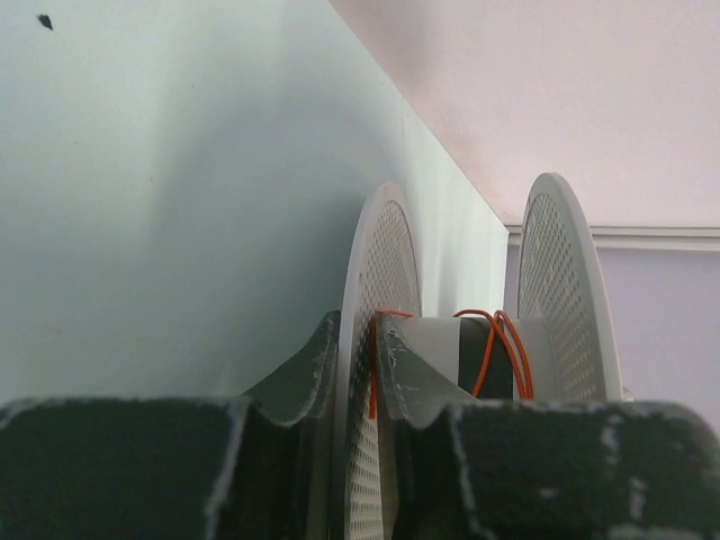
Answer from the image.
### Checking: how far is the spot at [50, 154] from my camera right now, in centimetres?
From the lens, the spot at [50, 154] is about 8.0 centimetres away.

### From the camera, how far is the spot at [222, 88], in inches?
From where the picture was taken, the spot at [222, 88] is about 4.6 inches away.

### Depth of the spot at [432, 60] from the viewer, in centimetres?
The spot at [432, 60] appears at a camera distance of 24.1 centimetres.

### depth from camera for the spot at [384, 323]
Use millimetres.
The depth of the spot at [384, 323] is 134 millimetres.

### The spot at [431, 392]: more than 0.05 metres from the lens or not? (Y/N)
Y.

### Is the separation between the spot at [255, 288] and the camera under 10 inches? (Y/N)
Y.

